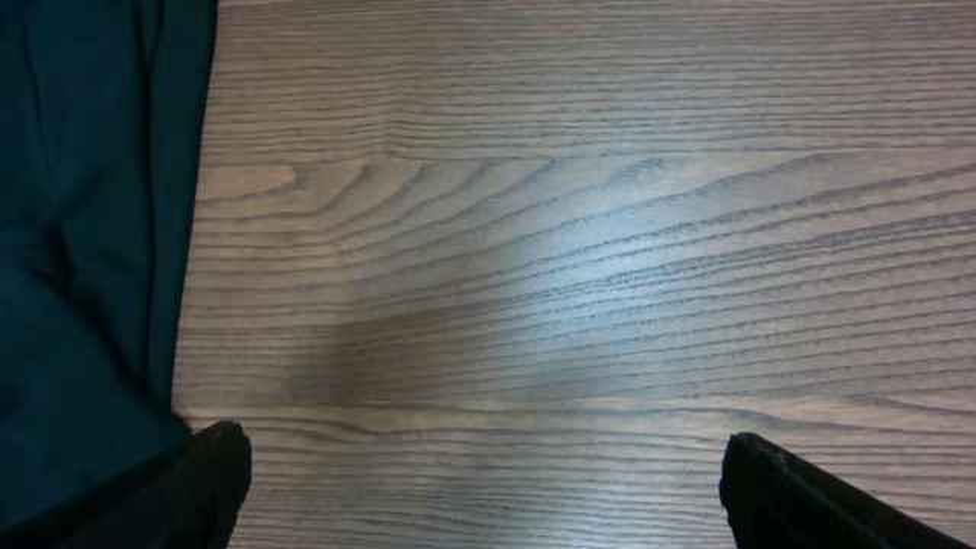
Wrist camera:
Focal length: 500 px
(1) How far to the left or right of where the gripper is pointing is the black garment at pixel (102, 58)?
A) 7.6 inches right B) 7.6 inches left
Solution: B
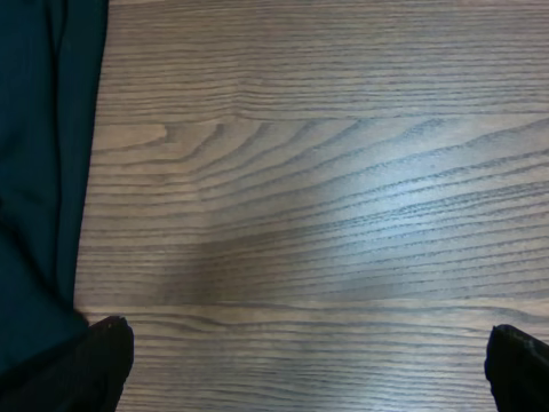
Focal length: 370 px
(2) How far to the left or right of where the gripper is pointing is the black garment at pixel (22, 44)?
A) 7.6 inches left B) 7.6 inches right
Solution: A
